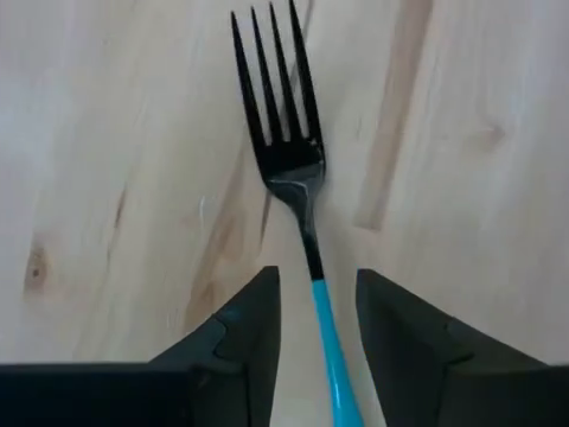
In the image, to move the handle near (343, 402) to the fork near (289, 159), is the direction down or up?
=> up
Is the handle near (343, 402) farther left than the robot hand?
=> No
